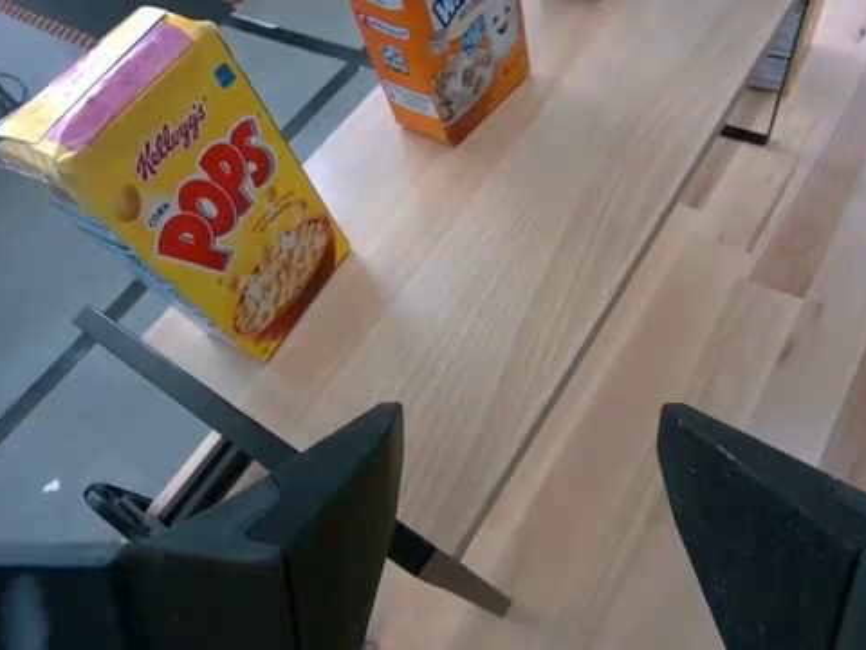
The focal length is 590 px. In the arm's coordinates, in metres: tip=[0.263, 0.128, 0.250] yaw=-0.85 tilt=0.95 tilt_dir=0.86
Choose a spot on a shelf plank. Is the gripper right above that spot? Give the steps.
Shelf plank: at (500, 289)
Going straight down, the gripper lands at: (599, 618)
Offset right in the picture: about -0.025 m
Offset up in the picture: about 0.116 m
Picture right, in the arm's axes = (cos(yaw), sin(yaw)) = (cos(-0.85), sin(-0.85)) = (0.660, -0.751)
Picture up, in the arm's axes = (-sin(yaw), cos(yaw)) = (0.751, 0.660)
Move = offset right * picture right + offset up * picture up = -0.025 * (0.660, -0.751) + 0.116 * (0.751, 0.660) = (0.071, 0.095) m
Goal = tip + move = (0.263, 0.128) + (0.071, 0.095) = (0.334, 0.223) m
Distance to move = sqrt(0.071^2 + 0.095^2) = 0.119 m
Lined up (within 0.02 m)? 0.119 >= 0.02, so no
